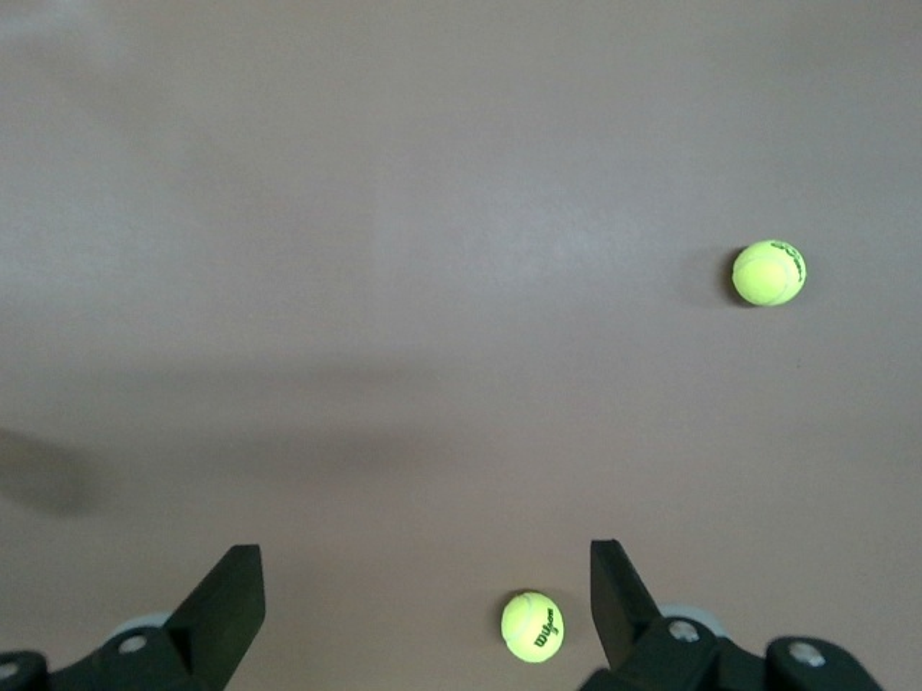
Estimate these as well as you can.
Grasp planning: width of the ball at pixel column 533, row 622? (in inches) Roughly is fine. 3 inches.
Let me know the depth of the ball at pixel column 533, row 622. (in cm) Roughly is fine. 59 centimeters.
